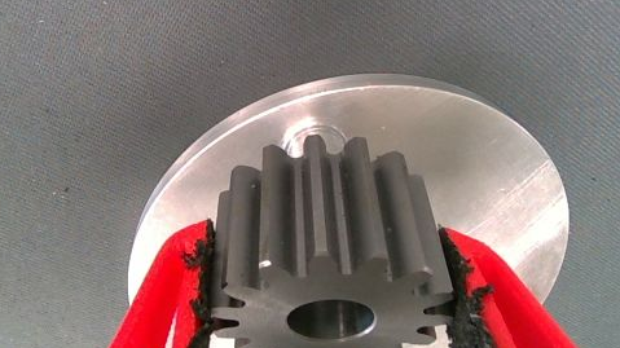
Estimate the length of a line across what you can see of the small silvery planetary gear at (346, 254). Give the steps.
True size ≈ 3.8 cm
Edge pixels: (215, 247), (444, 260)
Size in pixels = √((444 - 215)² + (260 - 247)²) = 229 px
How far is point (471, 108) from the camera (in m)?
0.13
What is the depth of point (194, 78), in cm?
12.2
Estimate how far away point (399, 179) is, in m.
0.09
